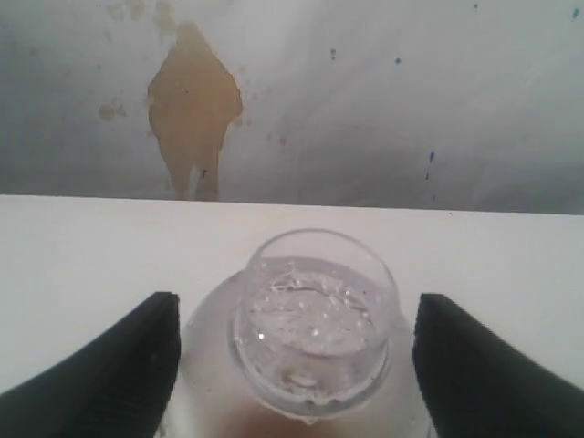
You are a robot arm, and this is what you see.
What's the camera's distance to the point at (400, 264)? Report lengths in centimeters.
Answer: Roughly 40.2 cm.
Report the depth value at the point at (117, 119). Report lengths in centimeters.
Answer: Roughly 57.5 cm.
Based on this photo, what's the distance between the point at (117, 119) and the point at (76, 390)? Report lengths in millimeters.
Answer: Roughly 553 mm.
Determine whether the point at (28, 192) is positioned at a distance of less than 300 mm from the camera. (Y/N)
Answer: N.
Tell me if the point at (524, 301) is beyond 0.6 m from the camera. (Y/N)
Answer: N.
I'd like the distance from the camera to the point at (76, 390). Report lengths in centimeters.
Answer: Roughly 7.2 cm.
